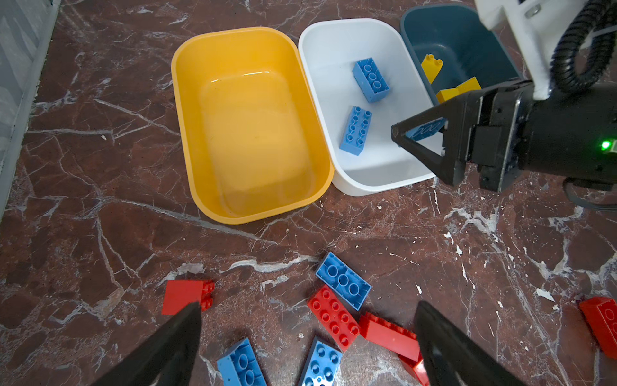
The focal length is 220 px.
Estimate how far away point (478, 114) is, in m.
0.152
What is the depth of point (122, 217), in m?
0.277
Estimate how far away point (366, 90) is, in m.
0.351
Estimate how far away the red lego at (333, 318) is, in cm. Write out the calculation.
True span ≈ 3.1 cm
Edges: (324, 326), (346, 309)
Span in the image = √((346 - 324)² + (326 - 309)²) = 28 px
Depth = focal length · true span / span in the image = 220 · 3.1 / 28 = 24.4 cm
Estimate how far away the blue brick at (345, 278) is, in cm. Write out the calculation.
True span ≈ 3.3 cm
Edges: (335, 292), (352, 270)
Span in the image = √((352 - 335)² + (292 - 270)²) = 28 px
Depth = focal length · true span / span in the image = 220 · 3.3 / 28 = 25.9 cm
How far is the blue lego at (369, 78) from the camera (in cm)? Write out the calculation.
True span ≈ 7.2 cm
Edges: (359, 60), (381, 99)
Span in the image = √((381 - 359)² + (99 - 60)²) = 45 px
Depth = focal length · true span / span in the image = 220 · 7.2 / 45 = 35.2 cm
